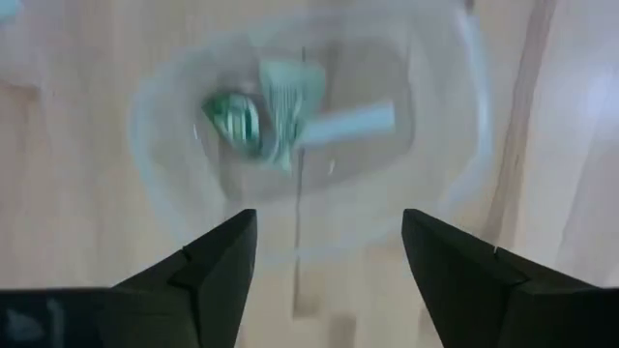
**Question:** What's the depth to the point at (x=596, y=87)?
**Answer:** approx. 17.9 cm

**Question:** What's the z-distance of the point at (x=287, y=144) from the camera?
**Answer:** approx. 17.4 cm

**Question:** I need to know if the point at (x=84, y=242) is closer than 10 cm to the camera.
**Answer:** nope

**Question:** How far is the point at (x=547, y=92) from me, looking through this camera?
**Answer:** approx. 17.8 cm

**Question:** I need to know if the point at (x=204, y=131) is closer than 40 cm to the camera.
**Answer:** yep

